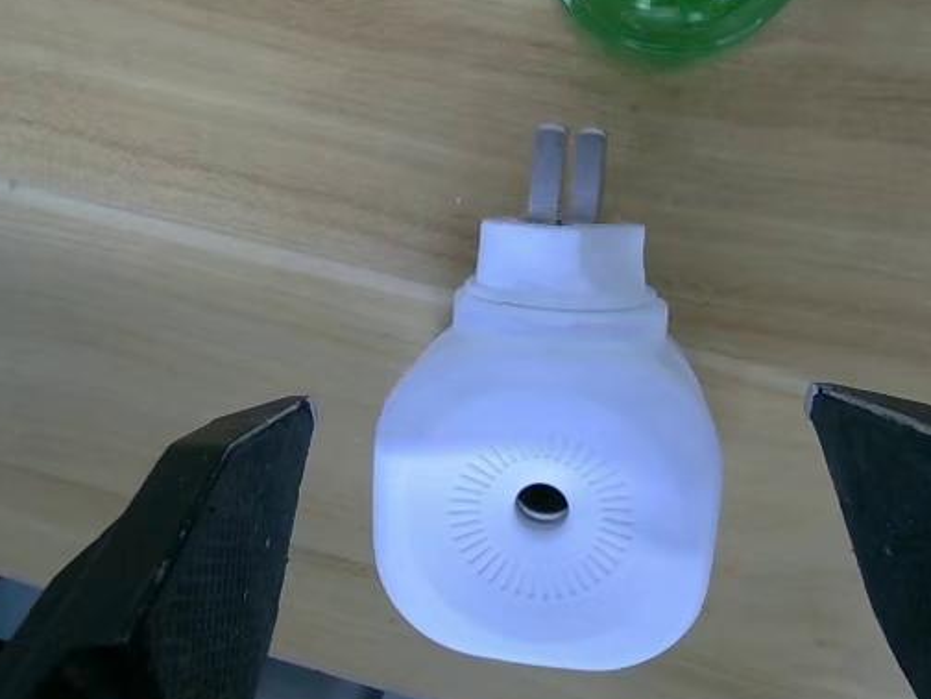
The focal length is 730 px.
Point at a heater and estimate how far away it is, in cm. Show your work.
Position in the image: (549, 470)
Edge pixels: (402, 379), (712, 415)
Size in the image = √((712 - 402)² + (415 - 379)²) = 312 px
Real size ≈ 4.7 cm
Depth = focal length · real size / size in the image = 730 · 4.7 / 312 = 11.0 cm
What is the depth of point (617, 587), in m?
0.105
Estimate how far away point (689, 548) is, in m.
0.104
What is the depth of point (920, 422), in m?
0.079
